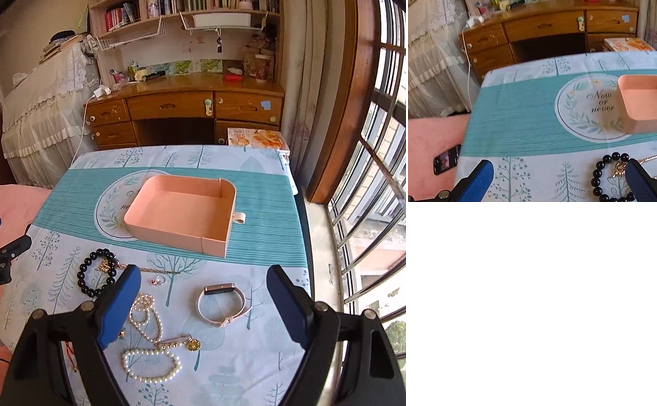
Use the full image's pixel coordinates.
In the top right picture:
* **direct distance the phone located at column 447, row 160–the empty pink box located at column 655, row 105:** 0.669 metres.
* **estimated depth of the phone located at column 447, row 160:** 0.489 metres.
* **distance the spot at pixel column 432, row 61 to the spot at pixel column 635, row 143:** 1.309 metres.
* **the spot at pixel column 555, row 123-the spot at pixel column 445, row 152 closer to camera:** The spot at pixel column 555, row 123.
* **the empty pink box located at column 655, row 105 camera depth:** 0.273 metres.
* **the spot at pixel column 555, row 123 → the spot at pixel column 524, row 51 length:** 1.002 metres.
* **the spot at pixel column 508, row 131 / the spot at pixel column 552, row 25 distance:** 0.771 metres.
